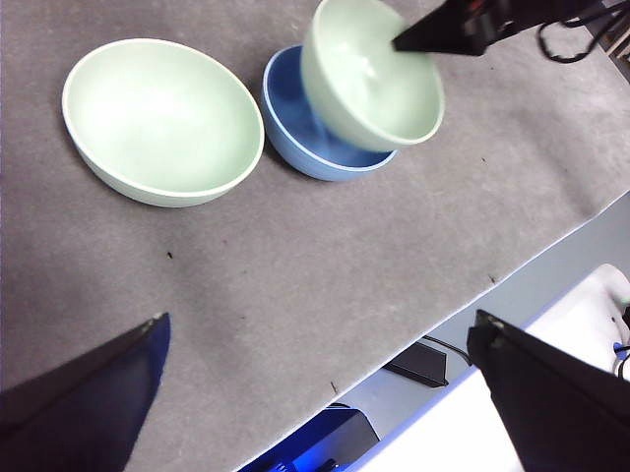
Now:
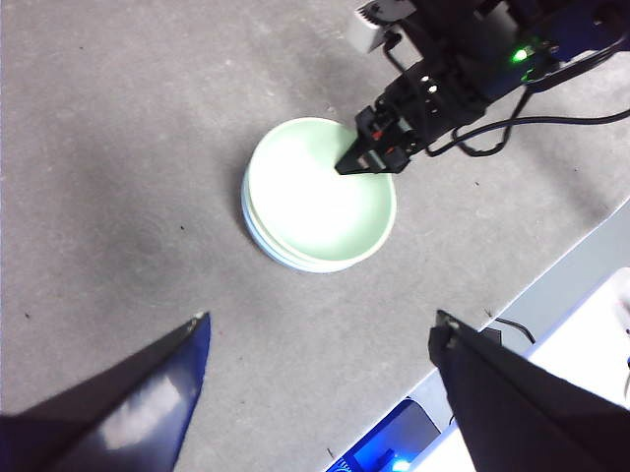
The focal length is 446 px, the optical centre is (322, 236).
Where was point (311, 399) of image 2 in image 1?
[317, 328]
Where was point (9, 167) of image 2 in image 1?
[3, 19]
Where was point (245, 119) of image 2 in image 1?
[268, 43]
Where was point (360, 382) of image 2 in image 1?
[368, 320]
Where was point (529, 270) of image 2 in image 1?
[528, 247]
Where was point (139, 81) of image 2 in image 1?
out of view
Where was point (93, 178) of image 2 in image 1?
hidden
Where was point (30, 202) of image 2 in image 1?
[21, 58]
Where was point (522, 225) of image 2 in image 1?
[522, 206]
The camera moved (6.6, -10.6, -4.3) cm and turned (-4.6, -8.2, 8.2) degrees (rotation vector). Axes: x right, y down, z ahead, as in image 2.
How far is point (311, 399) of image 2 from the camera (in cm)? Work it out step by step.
In image 1: (317, 328)
Lens distortion: small
With the camera's turn undone = (317, 328) rotated by (4.6, 8.2, -8.2) degrees = (391, 287)
Shift in y = 287 - 399 = -112 px
Pixels from centre = 287 - 236 = 51 px
Depth = (focal length · move down - pixels from centre · move ahead) / shift = (446 · (-10.6) - 51 · (-4.3)) / (-112) = (-4727.6 - (-219.3)) / (-112) = -4508.3 / (-112) = 40.3 cm
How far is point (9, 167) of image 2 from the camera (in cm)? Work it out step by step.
In image 1: (3, 19)
Lens distortion: small
With the camera's turn undone = (3, 19) rotated by (4.6, 8.2, -8.2) degrees = (54, 37)
Shift in y = 37 - 167 = -130 px
Pixels from centre = 37 - 236 = -199 px
Depth = (focal length · move down - pixels from centre · move ahead) / shift = (446 · (-10.6) - (-199) · (-4.3)) / (-130) = (-4727.6 - 855.7) / (-130) = -5583.3 / (-130) = 42.9 cm
